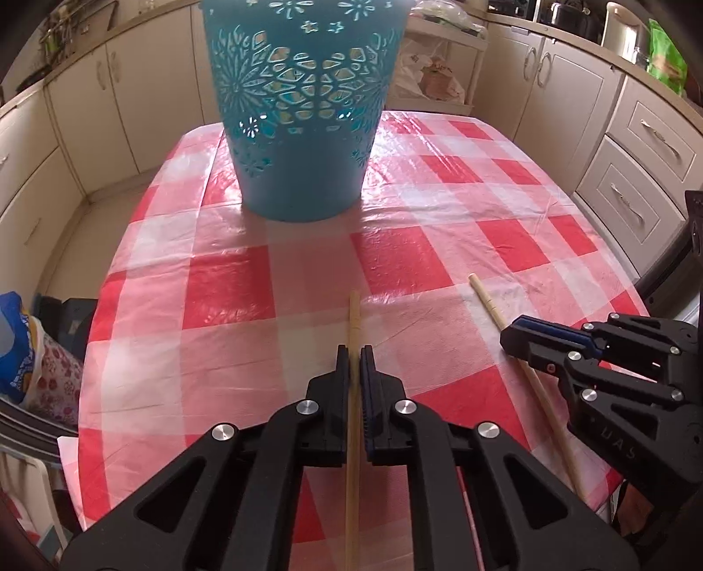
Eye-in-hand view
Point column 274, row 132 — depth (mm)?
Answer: 126 mm
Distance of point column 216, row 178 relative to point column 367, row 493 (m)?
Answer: 0.261 m
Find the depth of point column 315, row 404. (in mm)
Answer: 82 mm
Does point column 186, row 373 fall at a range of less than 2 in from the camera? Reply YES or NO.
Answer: NO
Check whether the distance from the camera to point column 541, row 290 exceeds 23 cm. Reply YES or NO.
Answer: NO
